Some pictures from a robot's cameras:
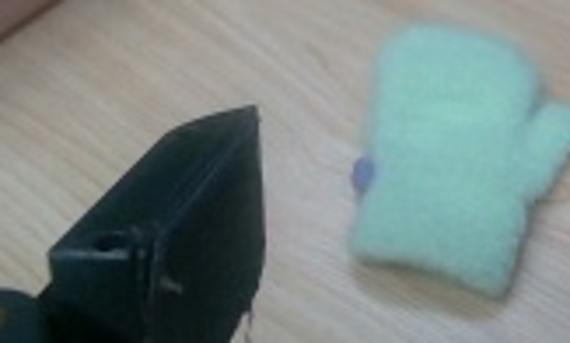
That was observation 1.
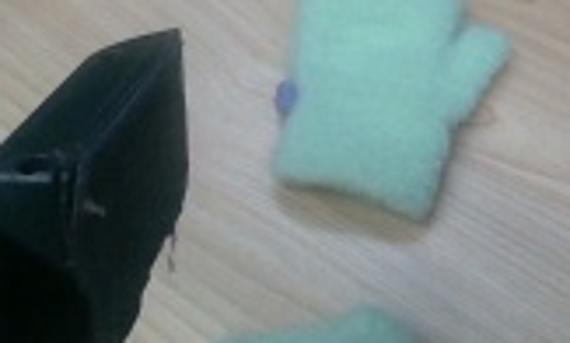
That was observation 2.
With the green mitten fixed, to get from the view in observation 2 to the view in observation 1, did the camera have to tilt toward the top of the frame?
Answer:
yes
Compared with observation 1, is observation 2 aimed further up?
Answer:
no
